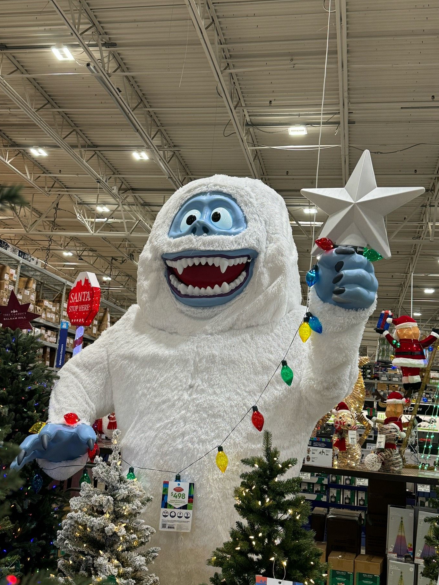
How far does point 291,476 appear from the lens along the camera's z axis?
2.20 metres

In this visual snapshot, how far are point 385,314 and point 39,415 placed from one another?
2.29m

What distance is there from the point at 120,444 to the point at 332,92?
5822 mm

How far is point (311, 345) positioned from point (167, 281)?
0.72 metres

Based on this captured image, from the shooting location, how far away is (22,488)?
2.62m

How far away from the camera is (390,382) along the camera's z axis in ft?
36.2

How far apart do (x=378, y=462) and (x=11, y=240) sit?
12670mm

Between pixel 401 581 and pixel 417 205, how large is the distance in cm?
725

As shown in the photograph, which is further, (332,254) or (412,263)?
(412,263)

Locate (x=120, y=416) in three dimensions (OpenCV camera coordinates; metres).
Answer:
(-0.43, 0.54, 2.47)

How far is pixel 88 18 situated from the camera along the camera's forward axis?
19.8ft

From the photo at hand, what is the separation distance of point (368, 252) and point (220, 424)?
869mm

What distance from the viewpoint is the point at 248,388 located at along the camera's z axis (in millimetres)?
2252

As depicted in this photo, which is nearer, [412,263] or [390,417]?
[390,417]

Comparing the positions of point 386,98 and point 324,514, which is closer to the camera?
point 324,514

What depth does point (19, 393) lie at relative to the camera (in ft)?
9.48

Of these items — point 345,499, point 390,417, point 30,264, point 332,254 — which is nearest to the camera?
point 332,254

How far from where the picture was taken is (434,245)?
11440mm

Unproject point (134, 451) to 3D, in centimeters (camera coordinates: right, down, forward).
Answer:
(-34, 64, 228)

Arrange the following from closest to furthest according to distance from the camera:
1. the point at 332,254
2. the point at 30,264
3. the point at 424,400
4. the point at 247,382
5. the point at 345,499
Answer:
the point at 332,254 → the point at 247,382 → the point at 345,499 → the point at 30,264 → the point at 424,400

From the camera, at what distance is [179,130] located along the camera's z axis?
8.34 metres

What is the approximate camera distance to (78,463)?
2252 mm

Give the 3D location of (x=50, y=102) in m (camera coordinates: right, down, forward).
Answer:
(-2.38, -2.66, 7.95)
